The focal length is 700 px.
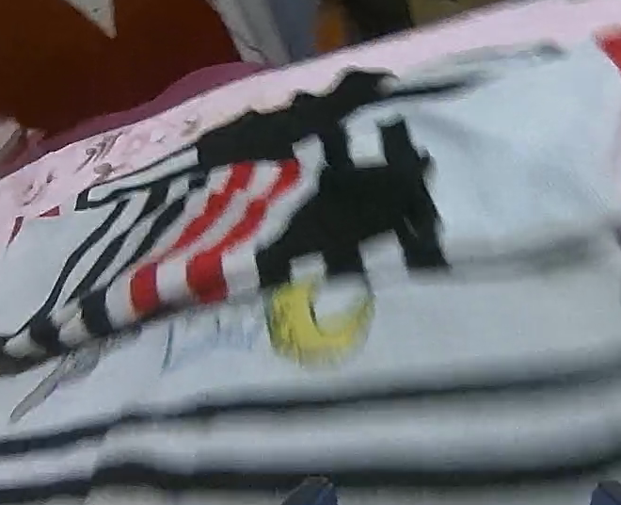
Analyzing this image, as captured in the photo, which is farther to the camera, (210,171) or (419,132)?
(210,171)

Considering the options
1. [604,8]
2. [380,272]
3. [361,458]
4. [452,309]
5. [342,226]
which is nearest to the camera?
[361,458]

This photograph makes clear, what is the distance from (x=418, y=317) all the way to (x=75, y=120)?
2030 millimetres

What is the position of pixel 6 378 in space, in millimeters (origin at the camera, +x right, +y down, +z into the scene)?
(-197, 72, 411)

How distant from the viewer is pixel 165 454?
10.69 inches

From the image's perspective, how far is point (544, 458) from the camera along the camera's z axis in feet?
0.643

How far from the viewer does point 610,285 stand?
24.2cm

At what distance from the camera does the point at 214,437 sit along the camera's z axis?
0.270 m

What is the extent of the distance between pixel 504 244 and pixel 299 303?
9.3cm

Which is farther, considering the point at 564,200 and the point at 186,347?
the point at 186,347

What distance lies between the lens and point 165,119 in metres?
0.644

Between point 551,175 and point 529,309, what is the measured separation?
3.49 inches

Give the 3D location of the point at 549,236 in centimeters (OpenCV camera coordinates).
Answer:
(9.6, -0.7, 27.3)

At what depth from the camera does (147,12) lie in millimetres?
1855

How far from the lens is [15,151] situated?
1858mm

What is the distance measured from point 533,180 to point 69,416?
25.6 centimetres

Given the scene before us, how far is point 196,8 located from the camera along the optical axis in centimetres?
181.7

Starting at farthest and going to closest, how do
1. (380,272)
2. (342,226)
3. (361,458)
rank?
(342,226) → (380,272) → (361,458)

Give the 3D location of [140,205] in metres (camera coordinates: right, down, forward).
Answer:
(-0.122, -0.034, 0.489)

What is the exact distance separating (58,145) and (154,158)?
1.541 m

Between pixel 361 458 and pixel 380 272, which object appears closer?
pixel 361 458

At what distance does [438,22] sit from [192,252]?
1.178 m

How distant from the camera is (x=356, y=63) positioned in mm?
545
